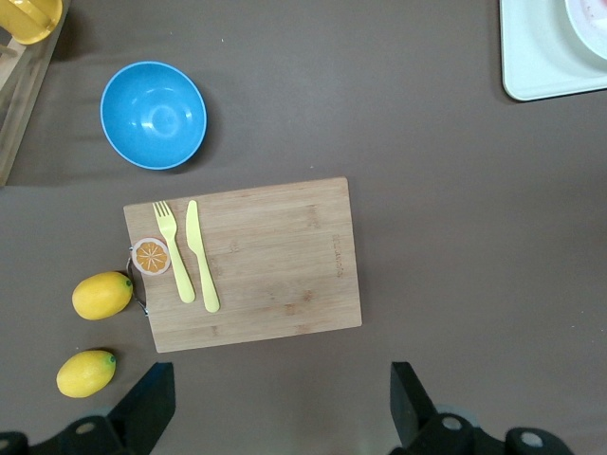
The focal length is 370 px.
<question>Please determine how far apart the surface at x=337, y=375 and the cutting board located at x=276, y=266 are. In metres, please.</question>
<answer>0.219</answer>
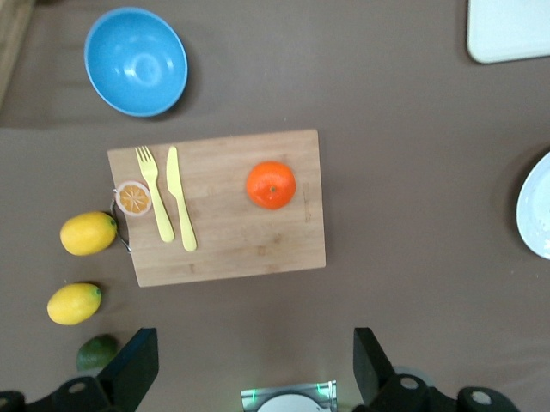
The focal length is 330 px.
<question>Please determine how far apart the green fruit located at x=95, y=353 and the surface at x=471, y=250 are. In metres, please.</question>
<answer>0.696</answer>
